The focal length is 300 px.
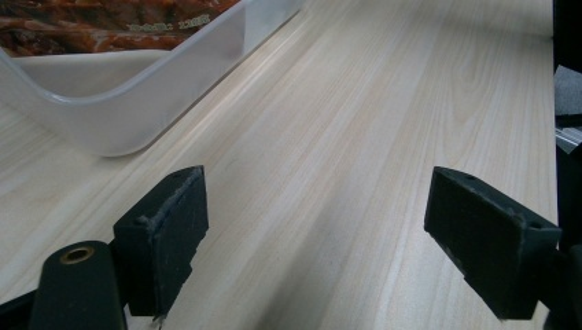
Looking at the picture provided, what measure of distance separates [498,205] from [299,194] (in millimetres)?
102

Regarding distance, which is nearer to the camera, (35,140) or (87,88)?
(35,140)

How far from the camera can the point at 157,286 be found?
0.07 meters

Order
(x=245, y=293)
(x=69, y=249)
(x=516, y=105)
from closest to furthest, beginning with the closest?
1. (x=69, y=249)
2. (x=245, y=293)
3. (x=516, y=105)

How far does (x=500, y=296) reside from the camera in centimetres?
6.9

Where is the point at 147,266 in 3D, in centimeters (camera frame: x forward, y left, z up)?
(6.4, 3.1, -2.2)

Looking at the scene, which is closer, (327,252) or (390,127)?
(327,252)

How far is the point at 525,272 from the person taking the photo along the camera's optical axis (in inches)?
2.56

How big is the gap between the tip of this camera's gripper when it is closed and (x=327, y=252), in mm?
51

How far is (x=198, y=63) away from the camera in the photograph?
0.15 m

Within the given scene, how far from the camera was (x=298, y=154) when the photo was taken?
0.18 metres

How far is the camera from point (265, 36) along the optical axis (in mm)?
218

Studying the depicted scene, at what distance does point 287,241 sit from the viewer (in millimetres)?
147

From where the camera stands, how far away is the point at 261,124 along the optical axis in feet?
0.60

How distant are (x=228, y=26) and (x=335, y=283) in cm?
14.2

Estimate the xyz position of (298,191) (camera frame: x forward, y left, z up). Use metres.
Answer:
(0.162, -0.005, -0.015)

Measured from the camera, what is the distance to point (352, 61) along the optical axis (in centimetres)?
23.1

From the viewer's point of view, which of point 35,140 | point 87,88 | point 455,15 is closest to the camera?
point 35,140

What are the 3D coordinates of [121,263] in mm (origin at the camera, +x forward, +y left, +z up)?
(64, 37, -22)

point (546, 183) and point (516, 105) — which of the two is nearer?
point (546, 183)

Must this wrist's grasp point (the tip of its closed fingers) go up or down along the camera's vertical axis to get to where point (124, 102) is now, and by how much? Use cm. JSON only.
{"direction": "up", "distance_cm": 3.2}

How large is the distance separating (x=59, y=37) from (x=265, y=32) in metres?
0.13

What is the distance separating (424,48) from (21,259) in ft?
0.98

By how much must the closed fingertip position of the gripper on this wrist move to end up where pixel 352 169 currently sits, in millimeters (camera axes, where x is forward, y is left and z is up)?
(63, -26, 3)

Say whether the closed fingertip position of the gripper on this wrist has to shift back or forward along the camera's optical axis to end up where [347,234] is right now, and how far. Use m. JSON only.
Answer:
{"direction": "forward", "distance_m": 0.041}

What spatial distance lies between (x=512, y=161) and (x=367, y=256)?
0.13 meters

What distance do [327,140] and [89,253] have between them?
14.3cm
